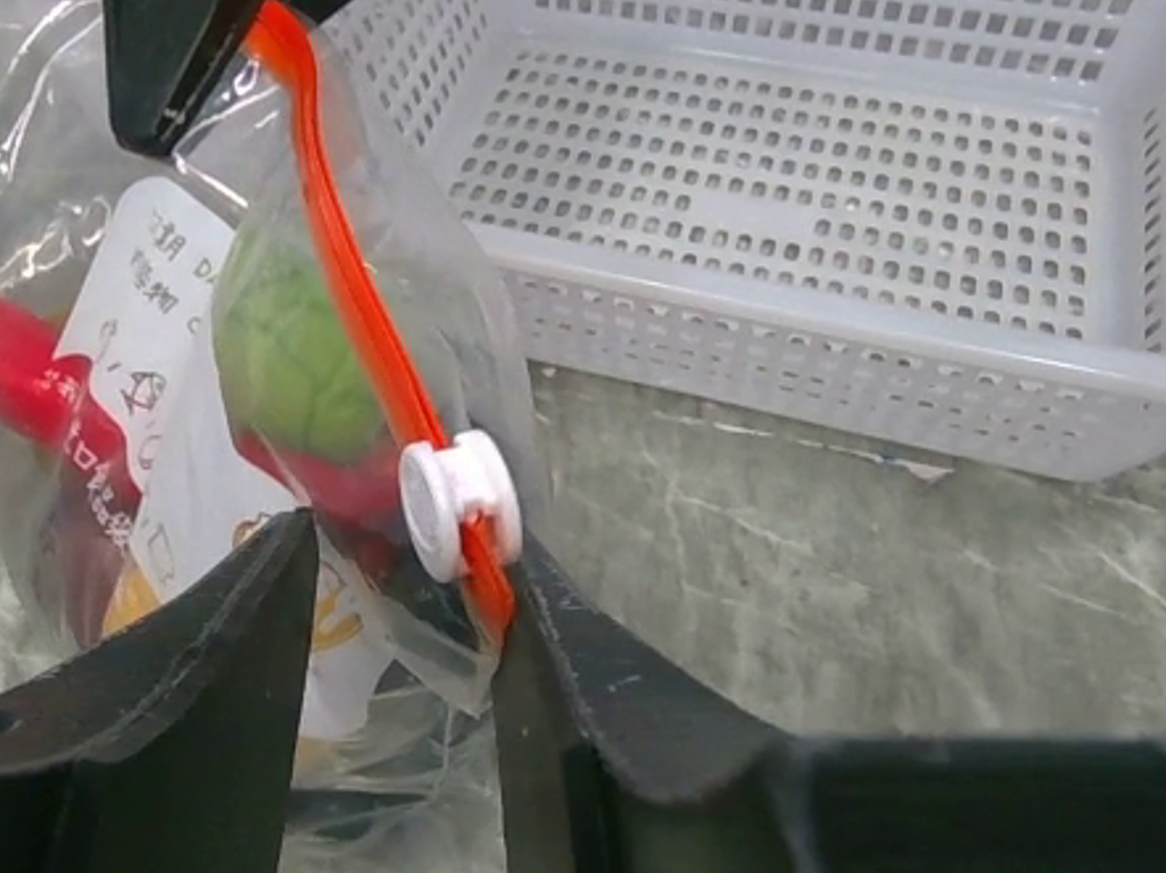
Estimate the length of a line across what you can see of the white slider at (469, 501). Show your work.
True span ≈ 1.4 cm
Endpoints: (408, 519), (512, 490)
Apparent span = sqrt((512 - 408)^2 + (519 - 490)^2) = 108 px
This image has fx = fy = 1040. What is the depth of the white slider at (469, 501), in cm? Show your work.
Depth = focal length * true span / apparent span = 1040 * 1.4 / 108 = 13.5 cm
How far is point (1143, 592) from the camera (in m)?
0.326
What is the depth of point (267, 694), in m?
0.116
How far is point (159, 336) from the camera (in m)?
0.207
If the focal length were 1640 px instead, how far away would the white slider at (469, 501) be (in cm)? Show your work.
Depth = focal length * true span / apparent span = 1640 * 1.4 / 108 = 21.3 cm
